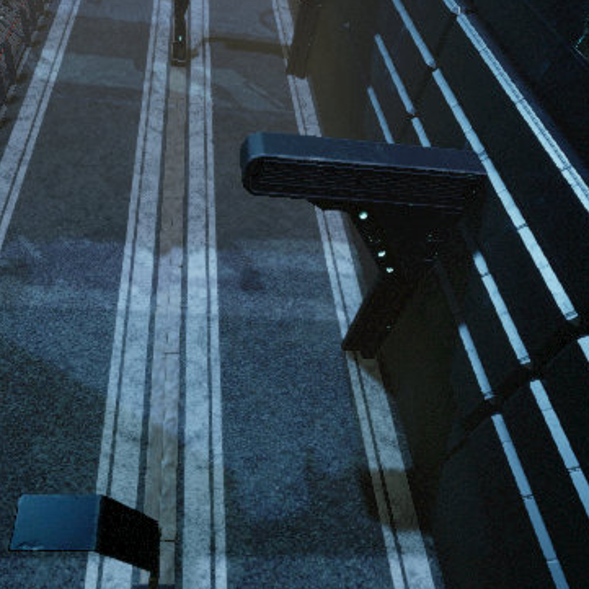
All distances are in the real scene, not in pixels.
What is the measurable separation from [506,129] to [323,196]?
105 inches

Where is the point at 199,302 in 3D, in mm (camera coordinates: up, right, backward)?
(-204, -2209, -11732)

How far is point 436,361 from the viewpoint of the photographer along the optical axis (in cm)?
971

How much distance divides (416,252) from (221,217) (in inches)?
242

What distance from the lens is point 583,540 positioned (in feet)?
19.8

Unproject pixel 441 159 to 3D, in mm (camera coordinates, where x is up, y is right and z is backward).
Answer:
(1987, 2114, -8210)

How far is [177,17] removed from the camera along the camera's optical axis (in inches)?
674

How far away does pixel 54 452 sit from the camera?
8.76 meters

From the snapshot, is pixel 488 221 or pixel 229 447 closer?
pixel 488 221

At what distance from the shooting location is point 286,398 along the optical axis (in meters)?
10.6

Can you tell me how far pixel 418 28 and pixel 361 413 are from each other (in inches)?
310

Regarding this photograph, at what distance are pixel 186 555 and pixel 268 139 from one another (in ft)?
22.0

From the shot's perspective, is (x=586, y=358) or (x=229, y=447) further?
(x=229, y=447)

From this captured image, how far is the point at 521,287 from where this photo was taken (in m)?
7.35

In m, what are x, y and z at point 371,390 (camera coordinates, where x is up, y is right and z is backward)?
(-2.06, 1.55, -11.24)

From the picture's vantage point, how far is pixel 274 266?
13.0 metres

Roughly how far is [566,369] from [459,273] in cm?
268

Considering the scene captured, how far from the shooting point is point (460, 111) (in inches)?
365

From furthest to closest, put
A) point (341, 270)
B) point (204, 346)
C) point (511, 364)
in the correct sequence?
point (341, 270) > point (204, 346) > point (511, 364)

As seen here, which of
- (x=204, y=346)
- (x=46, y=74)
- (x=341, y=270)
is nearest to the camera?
(x=204, y=346)

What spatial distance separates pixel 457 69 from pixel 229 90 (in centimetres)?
1049

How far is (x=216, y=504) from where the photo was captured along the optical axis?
888cm

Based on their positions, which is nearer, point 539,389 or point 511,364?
point 539,389
